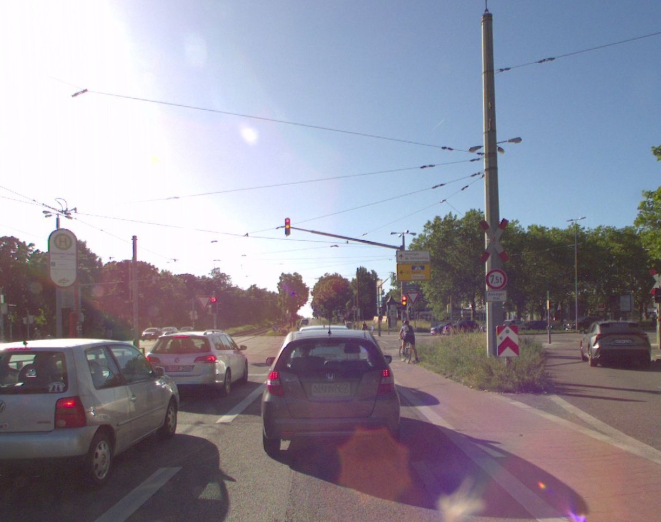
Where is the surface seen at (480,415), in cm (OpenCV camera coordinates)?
(254, 259, 864)

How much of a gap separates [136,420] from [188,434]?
1.83m

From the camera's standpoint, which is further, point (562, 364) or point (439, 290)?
point (439, 290)

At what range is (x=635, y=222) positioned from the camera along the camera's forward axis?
49.6 m

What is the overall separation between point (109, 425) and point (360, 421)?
2.67 m

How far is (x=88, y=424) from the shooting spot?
4758 mm

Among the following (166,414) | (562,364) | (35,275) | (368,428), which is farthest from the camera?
(35,275)

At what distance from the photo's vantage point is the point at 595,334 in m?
17.9

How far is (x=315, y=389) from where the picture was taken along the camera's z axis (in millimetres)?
5941

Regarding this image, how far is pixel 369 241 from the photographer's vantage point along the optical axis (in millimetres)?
29649

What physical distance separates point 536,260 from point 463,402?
7546 cm

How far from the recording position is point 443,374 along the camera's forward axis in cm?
1573

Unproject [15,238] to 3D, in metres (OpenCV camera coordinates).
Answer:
(-39.94, -2.53, 66.85)

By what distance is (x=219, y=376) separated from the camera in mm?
11091

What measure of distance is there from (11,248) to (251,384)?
6476 centimetres

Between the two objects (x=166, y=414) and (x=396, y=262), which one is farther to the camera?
(x=396, y=262)

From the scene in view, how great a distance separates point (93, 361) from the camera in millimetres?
5580

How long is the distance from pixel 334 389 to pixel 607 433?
4093 mm

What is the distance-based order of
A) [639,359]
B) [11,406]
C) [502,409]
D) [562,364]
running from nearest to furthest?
[11,406], [502,409], [639,359], [562,364]

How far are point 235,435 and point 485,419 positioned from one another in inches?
159

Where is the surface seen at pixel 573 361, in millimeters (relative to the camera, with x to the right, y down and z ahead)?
(9415, 3889, 20042)

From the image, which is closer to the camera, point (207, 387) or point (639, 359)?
point (207, 387)

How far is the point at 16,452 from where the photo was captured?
460 centimetres
